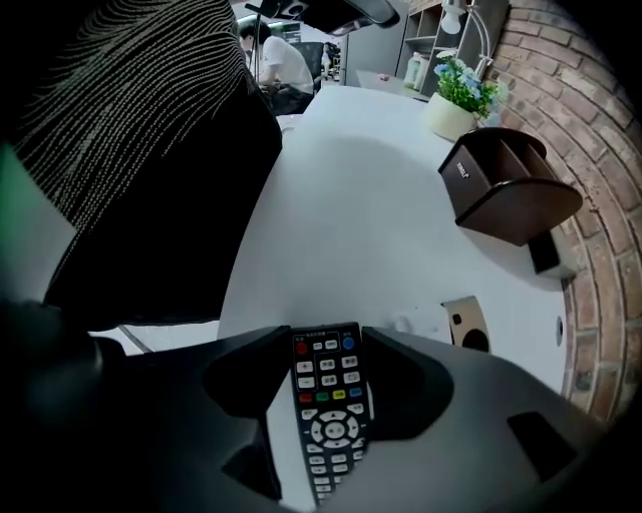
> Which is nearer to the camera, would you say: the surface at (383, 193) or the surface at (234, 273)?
the surface at (234, 273)
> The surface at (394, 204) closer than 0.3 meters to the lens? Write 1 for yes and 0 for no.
1
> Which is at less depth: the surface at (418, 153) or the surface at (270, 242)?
the surface at (270, 242)
